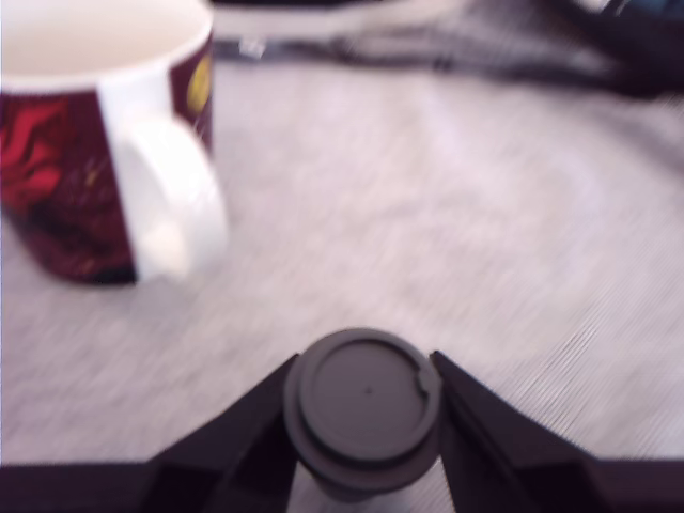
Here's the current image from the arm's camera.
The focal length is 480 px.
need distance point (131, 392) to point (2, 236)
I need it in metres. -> approximately 0.093 m
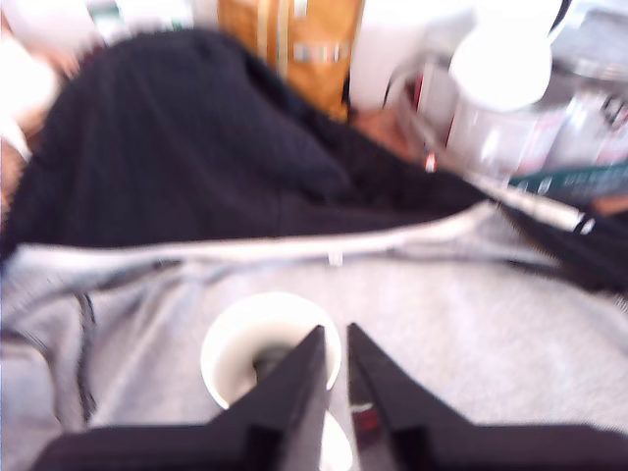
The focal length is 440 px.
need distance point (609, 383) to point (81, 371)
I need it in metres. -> approximately 0.387 m
